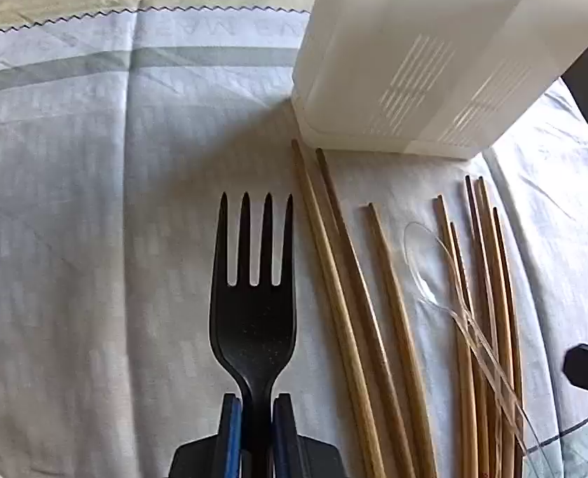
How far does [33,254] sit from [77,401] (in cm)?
7.6

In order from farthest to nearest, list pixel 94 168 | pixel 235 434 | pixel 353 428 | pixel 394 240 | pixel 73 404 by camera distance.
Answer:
pixel 394 240, pixel 94 168, pixel 353 428, pixel 73 404, pixel 235 434

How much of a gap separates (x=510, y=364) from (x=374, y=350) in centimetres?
8.8

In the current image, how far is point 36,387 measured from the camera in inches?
6.12

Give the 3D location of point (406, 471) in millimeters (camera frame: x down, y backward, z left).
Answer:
(107, -177, -56)

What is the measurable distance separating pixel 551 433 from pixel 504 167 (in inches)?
7.42

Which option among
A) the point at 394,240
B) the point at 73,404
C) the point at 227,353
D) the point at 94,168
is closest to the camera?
the point at 227,353

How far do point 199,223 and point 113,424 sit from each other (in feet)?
0.343

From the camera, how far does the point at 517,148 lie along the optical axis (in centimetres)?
31.4

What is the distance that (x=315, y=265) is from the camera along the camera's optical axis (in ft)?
0.711

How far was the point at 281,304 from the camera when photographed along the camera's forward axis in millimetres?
127

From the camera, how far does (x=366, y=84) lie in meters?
0.203

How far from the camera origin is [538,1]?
152 mm

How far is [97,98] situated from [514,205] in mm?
283

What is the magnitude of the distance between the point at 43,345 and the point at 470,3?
0.790ft

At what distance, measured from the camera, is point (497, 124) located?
0.247 meters

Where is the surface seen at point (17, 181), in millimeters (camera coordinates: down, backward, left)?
(-36, -197, 146)

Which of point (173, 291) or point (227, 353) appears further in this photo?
point (173, 291)

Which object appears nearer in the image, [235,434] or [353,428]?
[235,434]

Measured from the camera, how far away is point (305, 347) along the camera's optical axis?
0.196 m

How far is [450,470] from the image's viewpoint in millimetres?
186

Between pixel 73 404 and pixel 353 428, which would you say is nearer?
pixel 73 404

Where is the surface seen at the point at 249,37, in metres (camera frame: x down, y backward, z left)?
(-0.148, -0.290, 0.029)
